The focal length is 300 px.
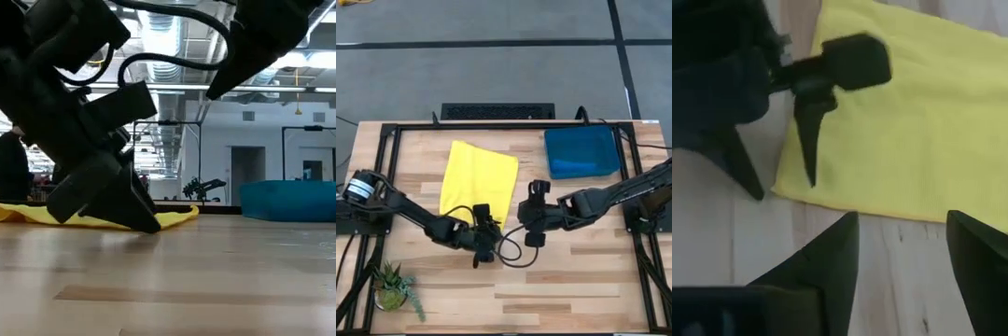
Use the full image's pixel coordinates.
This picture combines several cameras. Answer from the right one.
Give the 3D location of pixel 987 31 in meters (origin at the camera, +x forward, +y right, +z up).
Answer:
(0.396, 0.203, 0.188)

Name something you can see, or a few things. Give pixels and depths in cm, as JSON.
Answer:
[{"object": "towel", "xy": [937, 130], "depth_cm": 31.6}]

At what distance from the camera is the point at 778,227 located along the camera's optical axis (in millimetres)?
247

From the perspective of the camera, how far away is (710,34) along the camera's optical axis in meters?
0.132

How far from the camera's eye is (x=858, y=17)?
0.342 meters

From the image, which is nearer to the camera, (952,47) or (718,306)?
(718,306)

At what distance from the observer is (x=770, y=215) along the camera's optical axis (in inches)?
9.77

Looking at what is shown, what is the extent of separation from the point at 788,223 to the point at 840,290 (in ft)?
0.595

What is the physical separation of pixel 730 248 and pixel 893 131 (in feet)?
0.586

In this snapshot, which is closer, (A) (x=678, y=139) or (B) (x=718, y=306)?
(B) (x=718, y=306)

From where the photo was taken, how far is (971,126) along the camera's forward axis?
0.331 m

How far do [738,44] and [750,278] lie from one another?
16.7 centimetres

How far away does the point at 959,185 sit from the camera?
30.0 cm

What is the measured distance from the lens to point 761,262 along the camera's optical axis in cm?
23.5

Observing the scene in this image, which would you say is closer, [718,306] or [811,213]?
[718,306]

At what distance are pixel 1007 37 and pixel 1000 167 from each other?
211 mm

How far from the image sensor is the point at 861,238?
0.259 metres

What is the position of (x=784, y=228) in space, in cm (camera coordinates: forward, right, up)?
(24.7, -4.3, -4.8)
